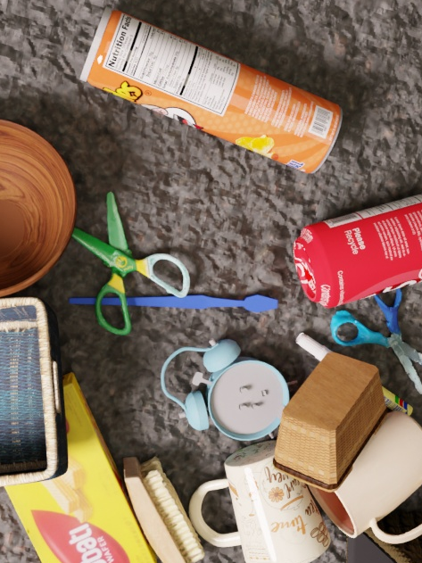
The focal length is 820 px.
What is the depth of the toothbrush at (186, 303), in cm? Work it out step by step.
Edges: (69, 303), (278, 303)
True span parallel to the image plane ~ 18.7 cm
Apparent span = 278 - 69 = 209 px
Distance = focal length * true span / apparent span = 820 * 18.7 / 209 = 73.4 cm
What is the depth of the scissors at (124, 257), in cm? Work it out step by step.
Edges: (106, 205), (189, 289)
True span parallel to the image plane ~ 10.4 cm
Apparent span = sqrt((189 - 106)**2 + (289 - 205)**2) = 118 px
Distance = focal length * true span / apparent span = 820 * 10.4 / 118 = 72.3 cm
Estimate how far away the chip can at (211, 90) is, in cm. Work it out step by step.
Edges: (92, 41), (334, 143)
True span parallel to the image plane ~ 21.9 cm
Apparent span = sqrt((334 - 92)**2 + (143 - 41)**2) = 263 px
Distance = focal length * true span / apparent span = 820 * 21.9 / 263 = 68.3 cm
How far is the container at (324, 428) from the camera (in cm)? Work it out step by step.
Edges: (367, 362), (294, 476)
True span parallel to the image plane ~ 11.7 cm
Apparent span = sqrt((367 - 294)**2 + (476 - 362)**2) = 135 px
Distance = focal length * true span / apparent span = 820 * 11.7 / 135 = 71.1 cm
